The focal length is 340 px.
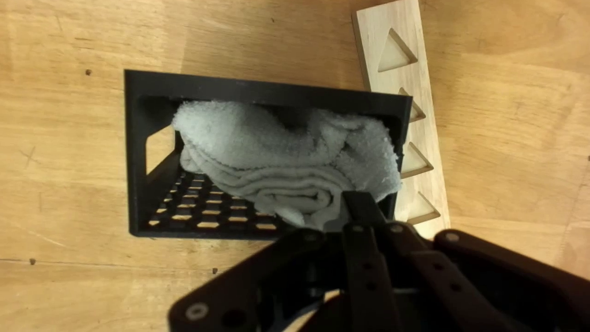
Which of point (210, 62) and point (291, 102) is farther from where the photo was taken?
point (210, 62)

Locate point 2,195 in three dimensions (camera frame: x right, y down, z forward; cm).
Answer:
(-23.7, 2.2, 27.4)

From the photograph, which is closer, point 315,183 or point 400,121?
point 400,121

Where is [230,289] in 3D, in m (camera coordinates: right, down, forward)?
(-0.018, 0.034, 0.093)

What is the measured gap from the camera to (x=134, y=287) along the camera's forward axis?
309mm

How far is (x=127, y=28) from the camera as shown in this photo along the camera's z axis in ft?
0.845

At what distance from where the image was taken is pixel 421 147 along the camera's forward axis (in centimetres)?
30.3

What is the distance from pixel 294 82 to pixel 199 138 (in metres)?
0.112

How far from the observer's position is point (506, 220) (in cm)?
35.2

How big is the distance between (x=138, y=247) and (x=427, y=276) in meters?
0.275

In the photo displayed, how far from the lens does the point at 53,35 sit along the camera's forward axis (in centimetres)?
25.2

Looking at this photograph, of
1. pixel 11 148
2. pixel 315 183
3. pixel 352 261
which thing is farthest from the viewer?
pixel 11 148

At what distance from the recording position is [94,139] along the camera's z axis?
10.76 inches

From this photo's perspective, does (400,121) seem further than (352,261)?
Yes

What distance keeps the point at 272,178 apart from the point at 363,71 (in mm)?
142

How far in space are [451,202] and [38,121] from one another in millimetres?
369

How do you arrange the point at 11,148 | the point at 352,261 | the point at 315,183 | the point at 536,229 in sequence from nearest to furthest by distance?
1. the point at 352,261
2. the point at 315,183
3. the point at 11,148
4. the point at 536,229

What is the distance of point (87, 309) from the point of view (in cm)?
30.8

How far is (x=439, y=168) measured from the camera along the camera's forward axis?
31.1 centimetres

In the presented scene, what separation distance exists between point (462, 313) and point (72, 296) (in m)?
0.338

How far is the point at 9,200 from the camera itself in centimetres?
27.5

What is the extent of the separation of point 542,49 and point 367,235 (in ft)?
1.003

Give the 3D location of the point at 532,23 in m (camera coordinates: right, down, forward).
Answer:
(0.211, -0.130, 0.304)
